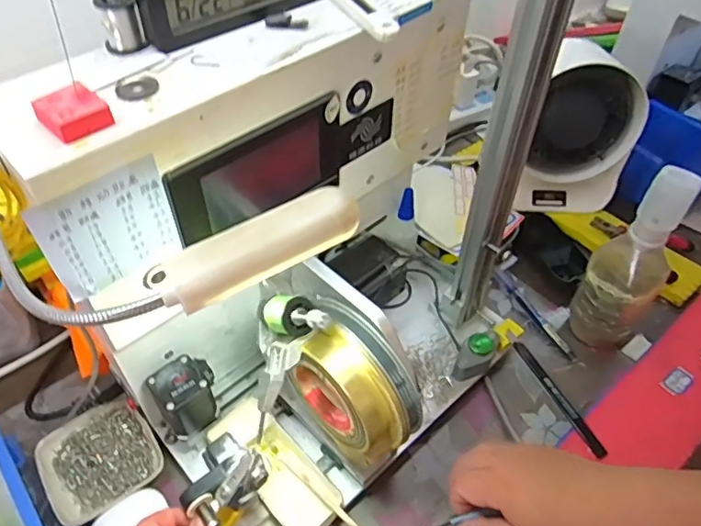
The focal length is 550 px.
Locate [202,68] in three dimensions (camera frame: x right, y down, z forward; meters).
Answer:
(-0.091, -0.119, 0.330)

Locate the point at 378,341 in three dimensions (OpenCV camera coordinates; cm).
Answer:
(1.9, 5.2, 37.2)

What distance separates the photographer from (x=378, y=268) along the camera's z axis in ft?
1.71

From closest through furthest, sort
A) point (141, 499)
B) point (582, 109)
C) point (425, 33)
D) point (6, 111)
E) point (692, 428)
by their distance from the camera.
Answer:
point (6, 111), point (425, 33), point (141, 499), point (692, 428), point (582, 109)

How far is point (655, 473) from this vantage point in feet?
1.34

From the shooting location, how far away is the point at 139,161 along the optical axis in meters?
0.30

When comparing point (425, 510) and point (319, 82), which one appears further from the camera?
point (425, 510)

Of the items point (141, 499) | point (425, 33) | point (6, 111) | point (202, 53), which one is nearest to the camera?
point (6, 111)

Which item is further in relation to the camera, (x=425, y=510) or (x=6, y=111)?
(x=425, y=510)

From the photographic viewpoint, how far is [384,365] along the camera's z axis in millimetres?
369

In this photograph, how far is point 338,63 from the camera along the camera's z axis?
0.37 metres

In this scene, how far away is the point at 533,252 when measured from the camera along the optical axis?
0.69m

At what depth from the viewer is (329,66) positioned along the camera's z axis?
14.26 inches

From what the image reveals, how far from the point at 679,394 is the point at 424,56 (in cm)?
40.6

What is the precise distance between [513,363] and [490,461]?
0.589 feet

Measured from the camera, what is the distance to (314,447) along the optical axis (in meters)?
0.51

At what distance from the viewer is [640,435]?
0.52m

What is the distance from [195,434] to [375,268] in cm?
22.7

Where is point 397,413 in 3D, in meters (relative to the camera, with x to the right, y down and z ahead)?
(0.031, 0.100, 0.370)

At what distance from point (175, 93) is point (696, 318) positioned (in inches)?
22.24

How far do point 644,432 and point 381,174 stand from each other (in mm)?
341

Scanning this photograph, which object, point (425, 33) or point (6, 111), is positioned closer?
point (6, 111)

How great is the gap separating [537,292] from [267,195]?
0.38m
